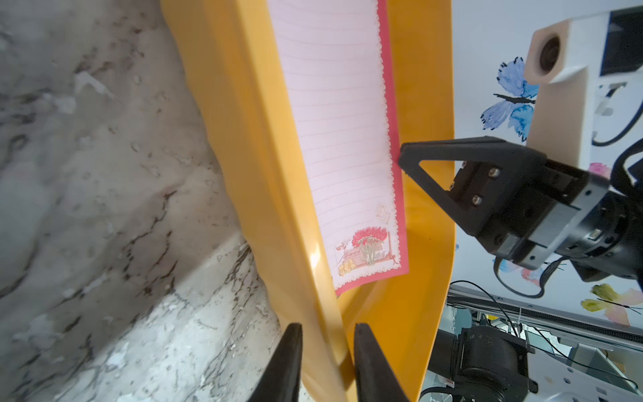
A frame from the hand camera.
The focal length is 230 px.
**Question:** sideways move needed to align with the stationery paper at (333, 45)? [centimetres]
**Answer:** right 0.5

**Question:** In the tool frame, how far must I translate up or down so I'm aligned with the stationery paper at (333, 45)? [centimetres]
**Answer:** up 10.6

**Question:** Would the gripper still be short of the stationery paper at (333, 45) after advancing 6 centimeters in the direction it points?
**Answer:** Yep

